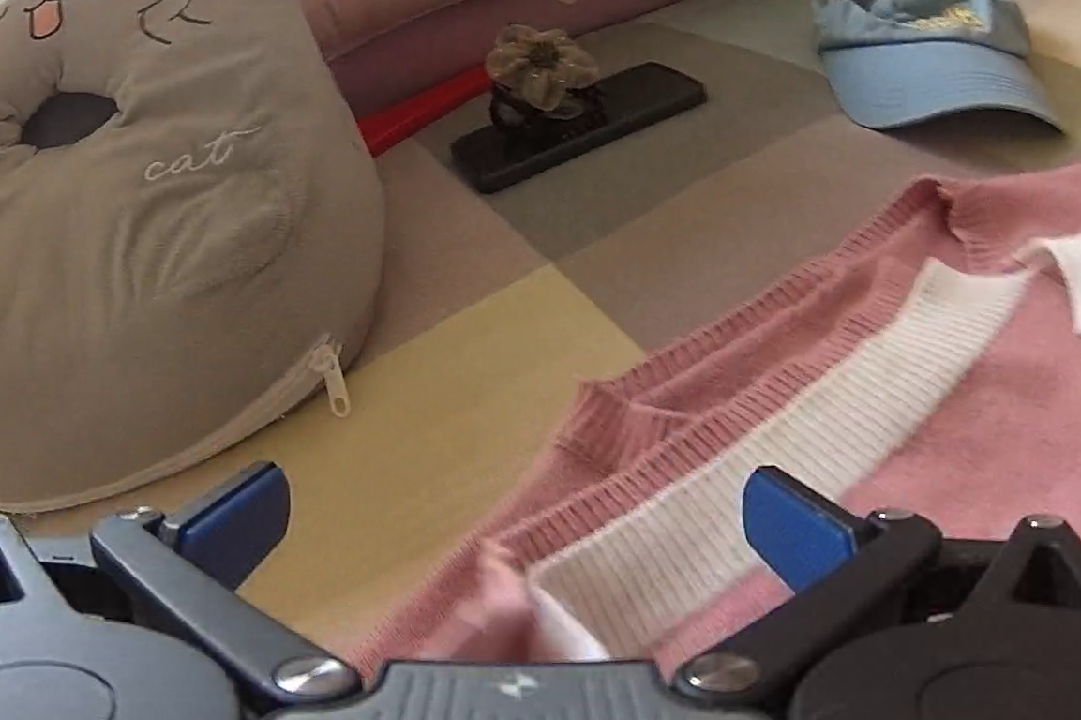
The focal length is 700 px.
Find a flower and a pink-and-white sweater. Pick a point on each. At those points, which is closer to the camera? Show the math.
Flower: pixel (532, 64), depth ≈ 43.6 cm
Pink-and-white sweater: pixel (1064, 338), depth ≈ 20.9 cm
Compare the depths: 20.9 < 43.6
Closer to the camera: pink-and-white sweater
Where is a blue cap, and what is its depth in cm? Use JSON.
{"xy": [918, 38], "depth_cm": 36.7}
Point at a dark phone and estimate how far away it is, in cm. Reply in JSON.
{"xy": [647, 94], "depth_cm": 44.4}
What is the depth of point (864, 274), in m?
0.27
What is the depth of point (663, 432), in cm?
23.7
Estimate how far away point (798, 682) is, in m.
0.06
